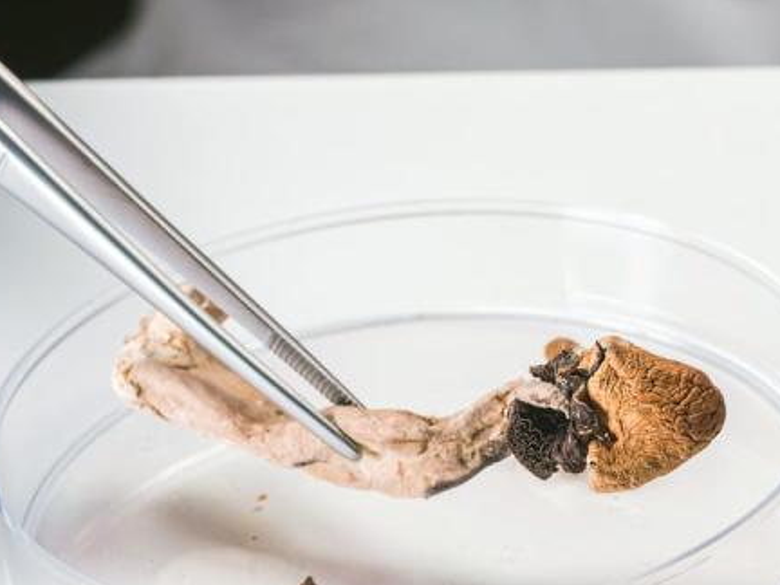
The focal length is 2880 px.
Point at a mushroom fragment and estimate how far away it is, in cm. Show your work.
Pixel: (461, 443)
Opposite edges: (120, 394), (721, 427)
Size in the image = sqrt((721 - 120)^2 + (427 - 394)^2) = 602 px
Physical size ≈ 6.7 cm
Distance from the camera = focal length * physical size / size in the image = 2880 * 6.7 / 602 = 32.1 cm
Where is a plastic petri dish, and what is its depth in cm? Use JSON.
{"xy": [446, 564], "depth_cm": 32.3}
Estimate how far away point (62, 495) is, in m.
0.342
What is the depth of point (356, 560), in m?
0.323
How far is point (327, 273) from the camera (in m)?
0.378
